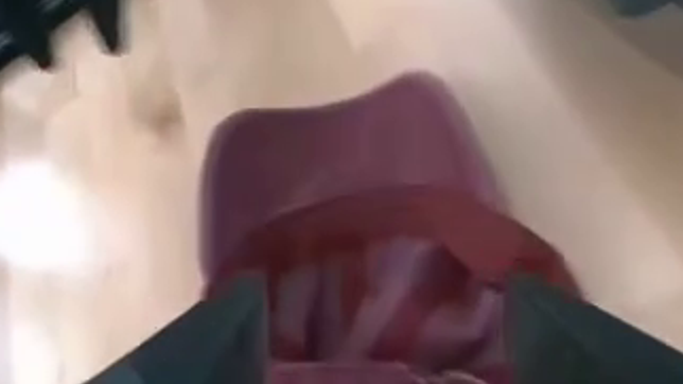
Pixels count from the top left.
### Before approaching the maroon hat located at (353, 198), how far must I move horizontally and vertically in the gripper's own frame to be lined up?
The alignment correction needed for the maroon hat located at (353, 198) in the gripper's frame is 0.6 centimetres to the right and 8.9 centimetres down.

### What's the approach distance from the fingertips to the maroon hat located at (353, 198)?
Only counting the approach direction, the maroon hat is forward of the fingertip plane by 28.5 centimetres.

